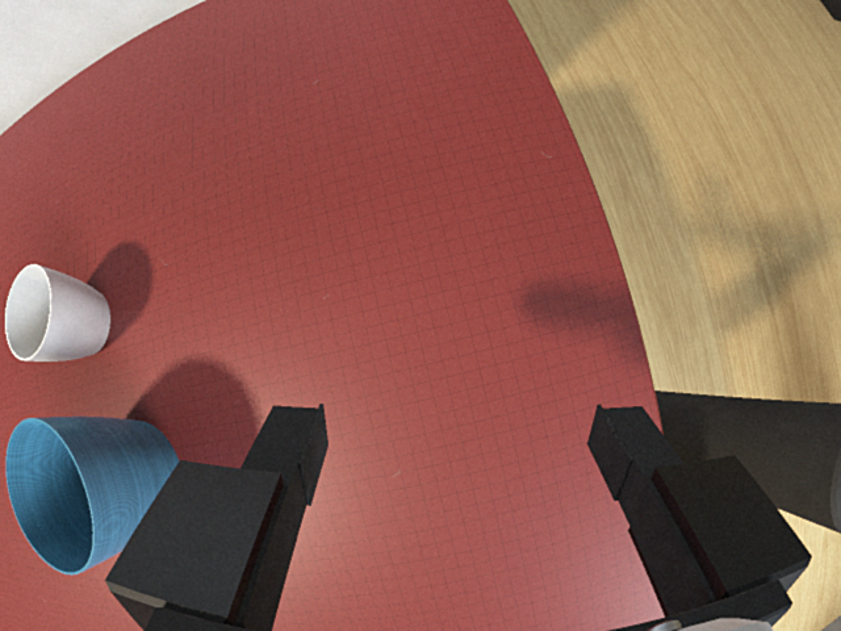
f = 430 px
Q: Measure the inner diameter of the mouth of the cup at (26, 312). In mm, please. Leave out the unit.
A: 54
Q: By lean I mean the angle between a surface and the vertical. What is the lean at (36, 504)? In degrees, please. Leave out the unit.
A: 1
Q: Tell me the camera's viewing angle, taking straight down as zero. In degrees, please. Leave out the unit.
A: 8
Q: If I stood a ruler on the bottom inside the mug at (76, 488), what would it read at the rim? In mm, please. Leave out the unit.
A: 75
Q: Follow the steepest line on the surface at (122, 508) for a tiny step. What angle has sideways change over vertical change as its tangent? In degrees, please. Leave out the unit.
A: 2
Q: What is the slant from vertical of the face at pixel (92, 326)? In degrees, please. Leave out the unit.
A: 9
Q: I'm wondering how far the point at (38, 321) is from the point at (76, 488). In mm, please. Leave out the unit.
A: 110
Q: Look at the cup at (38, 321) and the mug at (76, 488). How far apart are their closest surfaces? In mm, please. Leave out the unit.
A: 40
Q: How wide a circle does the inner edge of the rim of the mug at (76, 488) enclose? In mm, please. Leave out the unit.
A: 75
